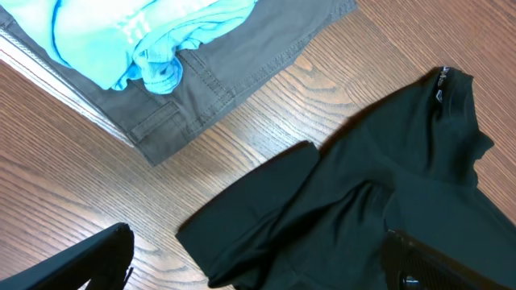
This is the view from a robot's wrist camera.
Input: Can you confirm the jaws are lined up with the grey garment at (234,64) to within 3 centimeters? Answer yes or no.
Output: no
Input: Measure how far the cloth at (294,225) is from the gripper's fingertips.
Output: Distance is 23.3 centimeters.
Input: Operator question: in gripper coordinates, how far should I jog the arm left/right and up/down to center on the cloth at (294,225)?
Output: It's 4.3 centimeters to the right and 15.2 centimeters down.
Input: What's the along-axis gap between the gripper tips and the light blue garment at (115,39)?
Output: Around 14.5 centimeters to go.
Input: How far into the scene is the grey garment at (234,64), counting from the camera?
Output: Around 23.6 centimeters.
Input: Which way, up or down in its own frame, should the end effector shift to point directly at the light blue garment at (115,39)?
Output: The gripper should go up.
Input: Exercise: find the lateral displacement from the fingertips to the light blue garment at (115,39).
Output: That's 11.0 centimeters to the left.
